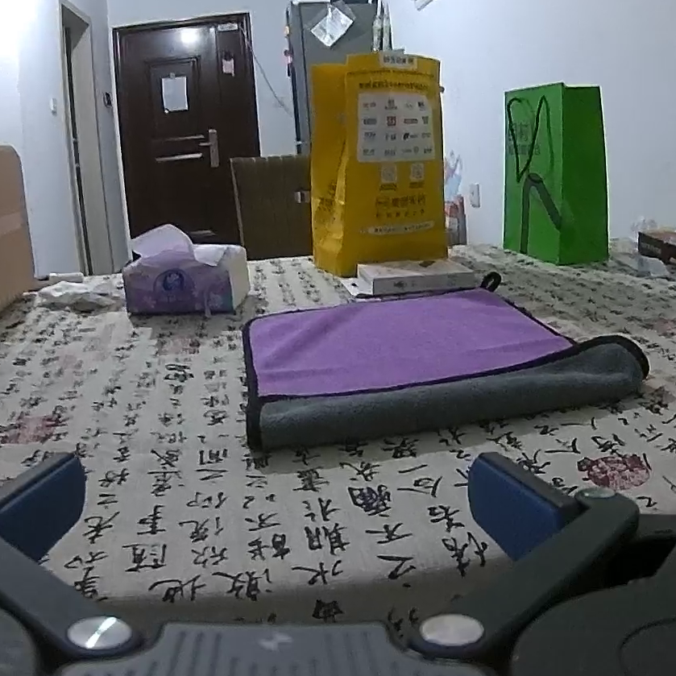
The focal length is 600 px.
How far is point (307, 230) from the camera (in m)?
1.522
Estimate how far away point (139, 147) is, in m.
4.783
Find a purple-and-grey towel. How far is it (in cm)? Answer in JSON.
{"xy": [359, 371], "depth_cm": 47.0}
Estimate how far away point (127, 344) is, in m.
0.594
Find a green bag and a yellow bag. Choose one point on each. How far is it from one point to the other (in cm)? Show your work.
Green bag: pixel (556, 167), depth ~ 78.1 cm
Yellow bag: pixel (377, 105), depth ~ 74.6 cm
Difference in the image plane ~ 27.6 cm
Depth difference = 78.1 - 74.6 = 3.5 cm
Total distance = sqrt(difference in the image plane**2 + depth difference**2) = sqrt(27.6**2 + 3.5**2) = 27.8 cm
